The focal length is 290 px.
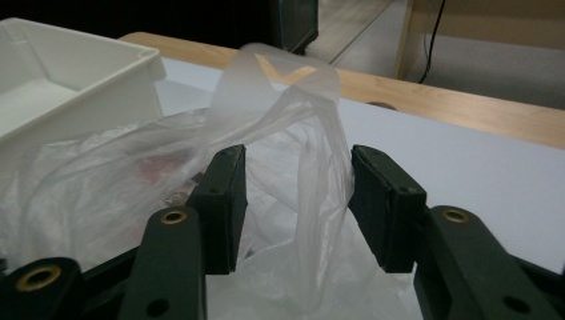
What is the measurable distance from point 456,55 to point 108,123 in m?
2.059

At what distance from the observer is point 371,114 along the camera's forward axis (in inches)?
11.81

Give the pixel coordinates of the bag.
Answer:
(313,134)

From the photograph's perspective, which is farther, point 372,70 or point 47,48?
point 372,70

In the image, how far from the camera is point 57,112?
0.209 metres

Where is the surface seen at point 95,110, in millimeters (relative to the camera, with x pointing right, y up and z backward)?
(-151, 40, -233)

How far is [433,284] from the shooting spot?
66mm

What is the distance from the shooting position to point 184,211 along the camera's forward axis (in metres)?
0.069

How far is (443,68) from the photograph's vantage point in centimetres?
168.4

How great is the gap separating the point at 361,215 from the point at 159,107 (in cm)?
25.9

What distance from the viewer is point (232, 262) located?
0.077 m

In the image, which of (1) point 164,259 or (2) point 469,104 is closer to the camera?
(1) point 164,259

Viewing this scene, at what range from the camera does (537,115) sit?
306mm

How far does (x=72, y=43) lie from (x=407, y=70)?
1.620 metres

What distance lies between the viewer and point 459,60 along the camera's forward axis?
1.732 metres

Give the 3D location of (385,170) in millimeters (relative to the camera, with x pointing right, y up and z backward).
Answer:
(30, -3, -83)

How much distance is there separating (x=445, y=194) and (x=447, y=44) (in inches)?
82.46

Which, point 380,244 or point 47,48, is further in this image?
point 47,48
